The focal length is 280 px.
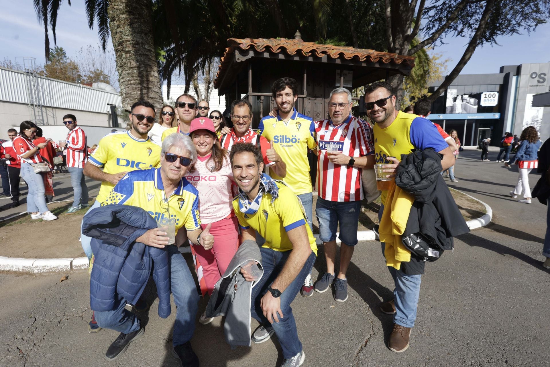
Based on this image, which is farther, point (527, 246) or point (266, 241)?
point (527, 246)

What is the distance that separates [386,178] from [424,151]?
1.24 ft

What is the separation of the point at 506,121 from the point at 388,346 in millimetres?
39421

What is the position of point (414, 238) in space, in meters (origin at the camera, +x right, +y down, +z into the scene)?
(1.12, 0.44, 2.23)

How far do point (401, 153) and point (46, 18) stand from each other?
1296 cm

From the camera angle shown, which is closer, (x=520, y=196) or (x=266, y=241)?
(x=266, y=241)

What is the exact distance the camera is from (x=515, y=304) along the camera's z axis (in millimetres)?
2971

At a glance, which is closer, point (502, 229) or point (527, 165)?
point (502, 229)

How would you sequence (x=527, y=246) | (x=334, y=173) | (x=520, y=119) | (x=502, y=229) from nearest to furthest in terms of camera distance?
1. (x=334, y=173)
2. (x=527, y=246)
3. (x=502, y=229)
4. (x=520, y=119)

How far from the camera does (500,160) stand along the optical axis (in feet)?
59.7

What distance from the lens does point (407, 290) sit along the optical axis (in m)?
2.38

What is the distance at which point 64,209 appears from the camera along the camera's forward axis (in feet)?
21.7

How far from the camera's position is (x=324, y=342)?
8.16ft

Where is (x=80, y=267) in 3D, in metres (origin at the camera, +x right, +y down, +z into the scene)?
(-2.70, 1.18, 3.88)

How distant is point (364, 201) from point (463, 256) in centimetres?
251

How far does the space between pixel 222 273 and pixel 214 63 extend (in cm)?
2413

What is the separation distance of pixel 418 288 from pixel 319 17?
28.2 feet

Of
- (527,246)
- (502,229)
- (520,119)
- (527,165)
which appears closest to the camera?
(527,246)

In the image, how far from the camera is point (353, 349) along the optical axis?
239 centimetres

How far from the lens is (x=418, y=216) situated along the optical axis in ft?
7.34

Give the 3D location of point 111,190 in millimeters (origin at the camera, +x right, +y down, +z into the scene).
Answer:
(-1363, 61, 2322)

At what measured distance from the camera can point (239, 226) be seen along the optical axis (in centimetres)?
268

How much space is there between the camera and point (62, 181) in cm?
1166
